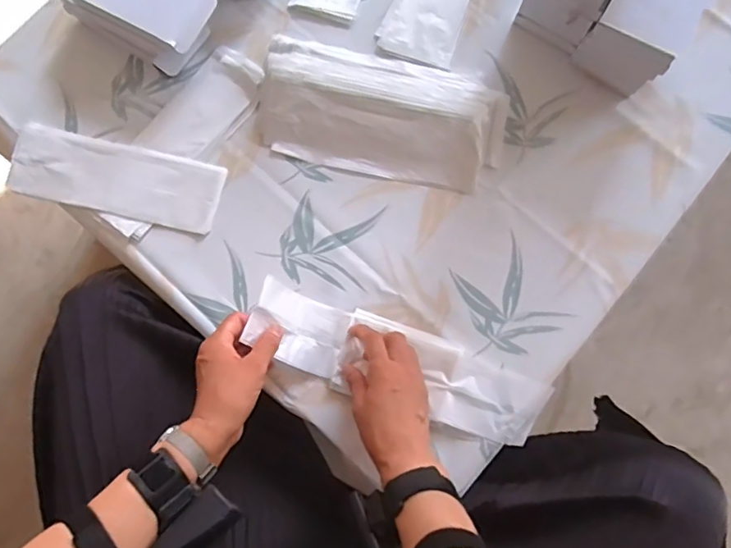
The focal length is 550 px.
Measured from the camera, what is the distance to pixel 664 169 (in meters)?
0.690

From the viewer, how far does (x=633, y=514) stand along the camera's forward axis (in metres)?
0.518

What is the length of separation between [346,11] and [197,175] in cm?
29.5

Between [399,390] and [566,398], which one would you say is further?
[566,398]

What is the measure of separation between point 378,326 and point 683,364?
0.829m

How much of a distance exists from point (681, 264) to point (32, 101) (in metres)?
1.235

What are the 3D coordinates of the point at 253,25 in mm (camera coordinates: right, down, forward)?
(-148, -329, 725)

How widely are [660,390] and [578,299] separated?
63.6 centimetres

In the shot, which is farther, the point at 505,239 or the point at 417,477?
the point at 505,239

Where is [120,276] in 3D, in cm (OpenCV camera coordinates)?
(-30.5, 0.3, 67.5)

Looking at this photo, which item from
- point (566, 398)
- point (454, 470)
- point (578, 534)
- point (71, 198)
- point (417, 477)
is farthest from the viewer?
point (566, 398)

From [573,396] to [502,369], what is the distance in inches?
24.32

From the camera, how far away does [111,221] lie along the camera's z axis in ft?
2.135

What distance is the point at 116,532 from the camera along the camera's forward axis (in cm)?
42.3

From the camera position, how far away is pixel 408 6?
0.725 m

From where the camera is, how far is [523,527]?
54.7 cm

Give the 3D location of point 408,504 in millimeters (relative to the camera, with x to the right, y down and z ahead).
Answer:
(35, 193, 465)

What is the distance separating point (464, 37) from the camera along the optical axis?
71.5 cm

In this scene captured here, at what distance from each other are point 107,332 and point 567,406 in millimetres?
905

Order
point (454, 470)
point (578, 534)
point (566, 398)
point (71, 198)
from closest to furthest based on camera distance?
1. point (578, 534)
2. point (454, 470)
3. point (71, 198)
4. point (566, 398)

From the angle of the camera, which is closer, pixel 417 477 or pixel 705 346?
pixel 417 477

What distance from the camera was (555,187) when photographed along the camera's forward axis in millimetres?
680

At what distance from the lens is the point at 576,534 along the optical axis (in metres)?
0.523
